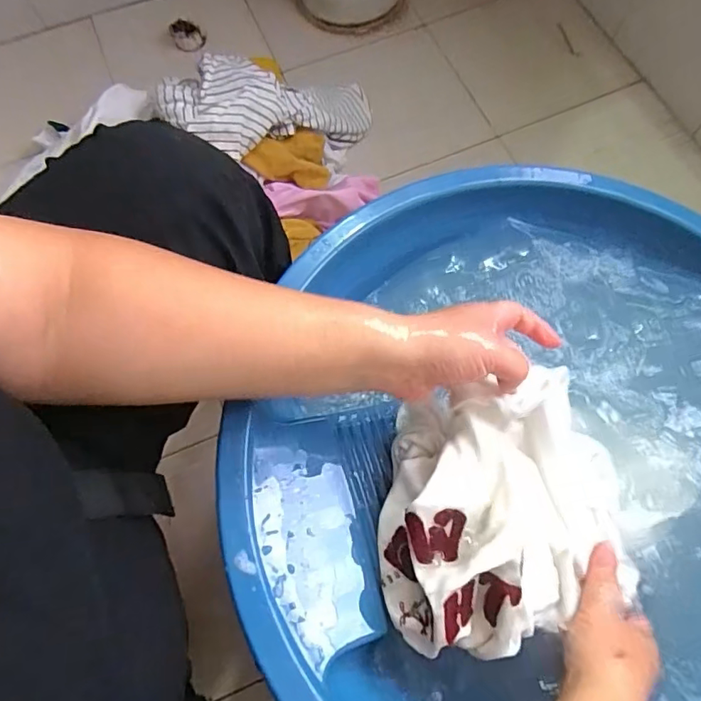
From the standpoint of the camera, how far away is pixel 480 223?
48.4cm

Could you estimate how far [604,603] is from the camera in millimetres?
385

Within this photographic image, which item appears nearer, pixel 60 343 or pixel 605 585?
pixel 60 343

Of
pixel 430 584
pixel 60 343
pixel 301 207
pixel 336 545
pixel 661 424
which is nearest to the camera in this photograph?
pixel 60 343

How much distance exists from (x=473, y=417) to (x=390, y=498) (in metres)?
0.084

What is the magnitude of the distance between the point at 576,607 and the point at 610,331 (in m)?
0.221

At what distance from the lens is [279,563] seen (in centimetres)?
35.9

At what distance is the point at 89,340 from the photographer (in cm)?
28.5

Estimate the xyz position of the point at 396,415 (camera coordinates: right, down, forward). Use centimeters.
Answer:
(3.8, 5.2, 43.6)

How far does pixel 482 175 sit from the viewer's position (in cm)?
46.3

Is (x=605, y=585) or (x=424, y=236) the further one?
(x=424, y=236)

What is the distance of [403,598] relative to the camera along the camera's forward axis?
0.369 m

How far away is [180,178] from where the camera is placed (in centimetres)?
35.3

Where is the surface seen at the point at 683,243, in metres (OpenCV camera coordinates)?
(0.303, -0.098, 0.472)

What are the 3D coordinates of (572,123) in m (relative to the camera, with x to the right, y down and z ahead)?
(0.401, -0.410, 0.924)

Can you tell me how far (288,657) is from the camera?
0.335 metres

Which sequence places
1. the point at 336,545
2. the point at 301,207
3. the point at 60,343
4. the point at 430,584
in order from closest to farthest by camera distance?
the point at 60,343 → the point at 430,584 → the point at 336,545 → the point at 301,207

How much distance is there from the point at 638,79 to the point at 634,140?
131mm

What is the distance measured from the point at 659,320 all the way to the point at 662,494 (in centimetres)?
14.5

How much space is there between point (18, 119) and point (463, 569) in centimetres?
127.2

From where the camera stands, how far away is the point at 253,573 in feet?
1.146

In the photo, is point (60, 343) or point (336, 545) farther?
point (336, 545)

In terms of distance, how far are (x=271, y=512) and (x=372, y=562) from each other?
0.262ft
